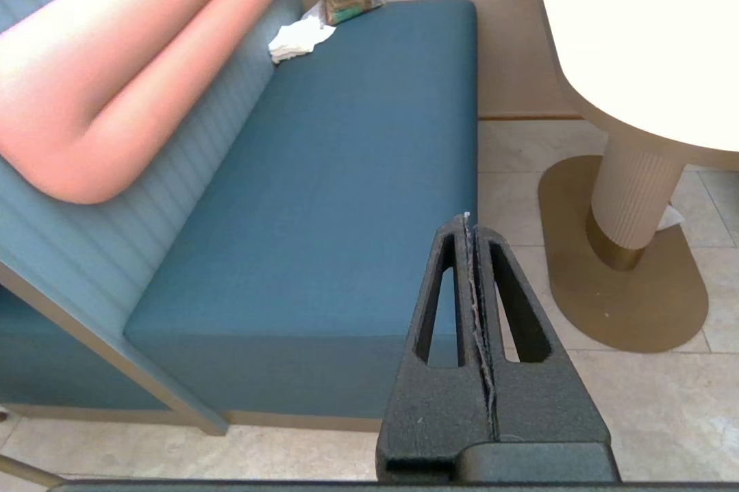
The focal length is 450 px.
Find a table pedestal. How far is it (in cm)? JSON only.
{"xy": [627, 285], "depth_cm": 112.1}
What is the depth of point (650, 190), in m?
0.957
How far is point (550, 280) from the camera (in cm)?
114.6
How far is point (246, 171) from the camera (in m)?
0.814
